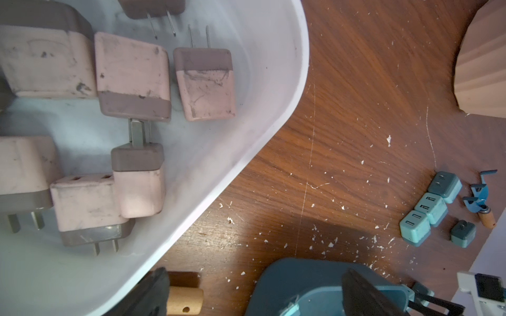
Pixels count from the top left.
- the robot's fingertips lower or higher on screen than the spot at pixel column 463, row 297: Higher.
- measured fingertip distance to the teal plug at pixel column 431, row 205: 376 millimeters.
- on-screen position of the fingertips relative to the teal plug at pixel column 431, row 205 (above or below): Below.
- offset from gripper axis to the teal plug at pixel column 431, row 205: 310 millimeters to the right and 108 millimeters down.
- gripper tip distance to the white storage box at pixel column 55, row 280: 143 millimeters.
